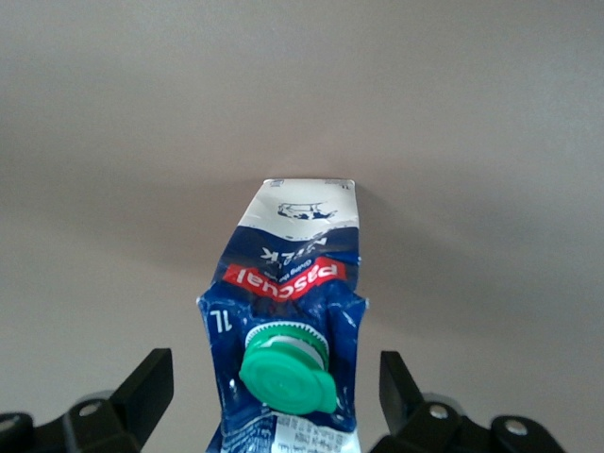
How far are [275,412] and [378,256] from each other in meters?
0.203

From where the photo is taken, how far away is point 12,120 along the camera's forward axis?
0.993 feet

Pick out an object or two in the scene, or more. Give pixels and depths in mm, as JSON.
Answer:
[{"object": "milk", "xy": [290, 320], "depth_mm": 129}]

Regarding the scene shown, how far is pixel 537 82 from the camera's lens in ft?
0.857

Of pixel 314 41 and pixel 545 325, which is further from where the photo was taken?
pixel 545 325

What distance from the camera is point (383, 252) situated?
1.044 feet

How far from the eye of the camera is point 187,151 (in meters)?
0.301

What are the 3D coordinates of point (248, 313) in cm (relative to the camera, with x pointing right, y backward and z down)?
(-2.0, -12.9, 3.0)

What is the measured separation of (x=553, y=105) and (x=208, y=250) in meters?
0.299

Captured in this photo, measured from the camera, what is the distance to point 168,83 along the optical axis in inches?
11.12

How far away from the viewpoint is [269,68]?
27.3cm

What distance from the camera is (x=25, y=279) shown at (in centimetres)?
35.9

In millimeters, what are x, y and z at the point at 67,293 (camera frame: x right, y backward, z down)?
(-237, -361, 66)

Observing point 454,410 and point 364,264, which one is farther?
point 364,264

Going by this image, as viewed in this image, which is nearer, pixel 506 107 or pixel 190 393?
pixel 506 107

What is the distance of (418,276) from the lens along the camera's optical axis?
32.4cm

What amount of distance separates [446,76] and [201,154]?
19.8 cm

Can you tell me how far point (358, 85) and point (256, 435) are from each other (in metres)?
0.236
